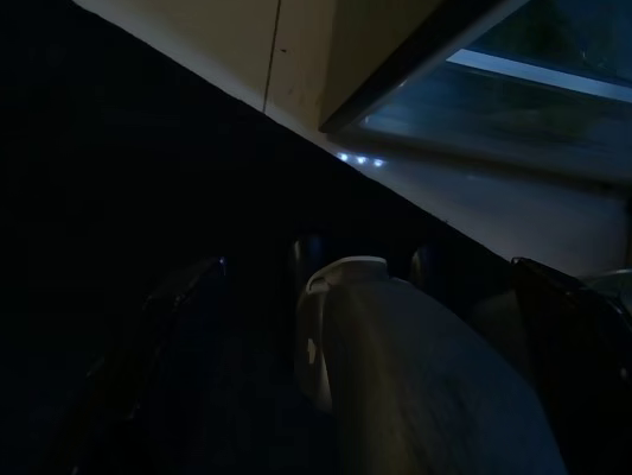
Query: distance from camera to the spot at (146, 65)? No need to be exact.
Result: 58cm
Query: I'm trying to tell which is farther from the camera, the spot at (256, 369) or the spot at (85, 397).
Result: the spot at (256, 369)
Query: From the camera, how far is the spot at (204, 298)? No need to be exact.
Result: 9cm
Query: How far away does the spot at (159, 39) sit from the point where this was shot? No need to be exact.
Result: 58cm
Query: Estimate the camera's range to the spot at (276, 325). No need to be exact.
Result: 61cm
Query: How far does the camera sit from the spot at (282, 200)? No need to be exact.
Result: 61cm
